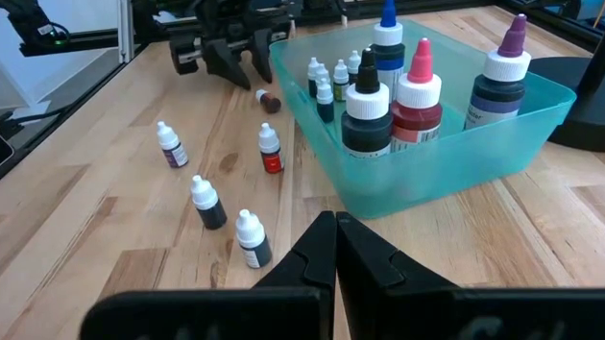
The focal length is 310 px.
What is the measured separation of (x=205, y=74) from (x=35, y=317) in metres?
0.384

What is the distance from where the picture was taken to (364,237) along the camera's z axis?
8.2 cm

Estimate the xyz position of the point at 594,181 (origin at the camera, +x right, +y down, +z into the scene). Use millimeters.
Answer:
(234, 9, 244)

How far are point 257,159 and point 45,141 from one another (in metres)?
0.285

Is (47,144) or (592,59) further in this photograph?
(47,144)

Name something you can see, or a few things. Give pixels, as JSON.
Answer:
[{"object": "tray", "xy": [533, 110]}]

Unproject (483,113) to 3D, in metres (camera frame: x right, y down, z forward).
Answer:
(0.138, -0.043, 0.235)

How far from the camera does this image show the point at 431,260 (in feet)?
0.683

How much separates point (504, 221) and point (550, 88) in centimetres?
10.7

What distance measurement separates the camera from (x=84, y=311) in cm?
21.0

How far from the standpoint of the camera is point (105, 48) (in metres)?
0.674

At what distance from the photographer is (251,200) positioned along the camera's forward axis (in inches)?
10.73

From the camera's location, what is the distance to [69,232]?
26.7 centimetres

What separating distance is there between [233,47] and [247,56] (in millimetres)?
80

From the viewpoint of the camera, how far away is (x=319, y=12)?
0.641m

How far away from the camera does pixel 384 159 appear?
7.59 inches

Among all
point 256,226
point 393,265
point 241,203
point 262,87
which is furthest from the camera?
point 262,87

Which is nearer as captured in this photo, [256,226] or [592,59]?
[256,226]
